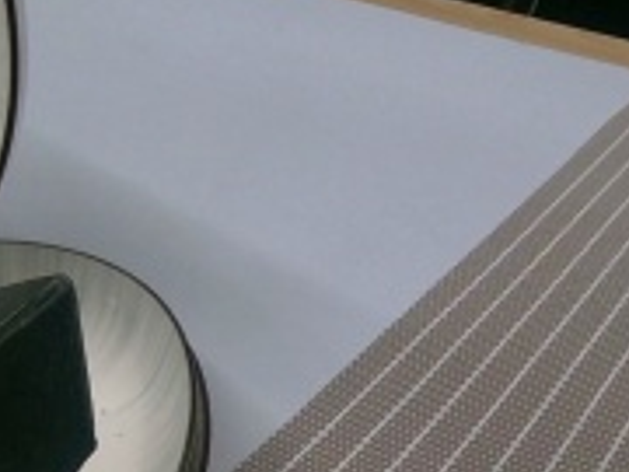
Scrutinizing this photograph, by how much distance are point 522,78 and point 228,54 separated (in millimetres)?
181

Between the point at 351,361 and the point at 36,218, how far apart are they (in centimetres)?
16.5

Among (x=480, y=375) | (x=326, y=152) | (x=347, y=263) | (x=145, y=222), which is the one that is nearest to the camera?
(x=480, y=375)

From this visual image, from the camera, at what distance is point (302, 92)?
43.8cm

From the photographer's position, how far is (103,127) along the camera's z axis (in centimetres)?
41.2

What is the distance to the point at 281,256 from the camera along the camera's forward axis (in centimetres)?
31.0

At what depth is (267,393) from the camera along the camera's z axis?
0.25 m

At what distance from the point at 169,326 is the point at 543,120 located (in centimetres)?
25.4

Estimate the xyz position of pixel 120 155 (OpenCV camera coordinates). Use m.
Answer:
(-0.093, -0.039, 0.386)

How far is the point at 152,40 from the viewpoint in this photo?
0.51m

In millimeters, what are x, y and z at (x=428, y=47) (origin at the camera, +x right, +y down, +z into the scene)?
(73, -119, 485)

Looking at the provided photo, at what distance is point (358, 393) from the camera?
0.807ft

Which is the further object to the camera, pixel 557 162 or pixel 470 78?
pixel 470 78

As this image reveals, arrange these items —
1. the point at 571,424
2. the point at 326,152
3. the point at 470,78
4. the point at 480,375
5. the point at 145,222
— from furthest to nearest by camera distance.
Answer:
1. the point at 470,78
2. the point at 326,152
3. the point at 145,222
4. the point at 480,375
5. the point at 571,424

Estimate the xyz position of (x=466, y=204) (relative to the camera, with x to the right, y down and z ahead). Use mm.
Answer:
(68, -14, 334)

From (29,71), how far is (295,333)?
28.9cm

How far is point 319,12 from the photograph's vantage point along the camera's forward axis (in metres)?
0.54

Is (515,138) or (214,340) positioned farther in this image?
(515,138)

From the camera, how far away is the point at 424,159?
36.9cm

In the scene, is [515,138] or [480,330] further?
[515,138]

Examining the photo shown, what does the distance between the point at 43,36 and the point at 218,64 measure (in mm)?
126

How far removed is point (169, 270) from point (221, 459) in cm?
9.8

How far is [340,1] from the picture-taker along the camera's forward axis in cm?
56.1
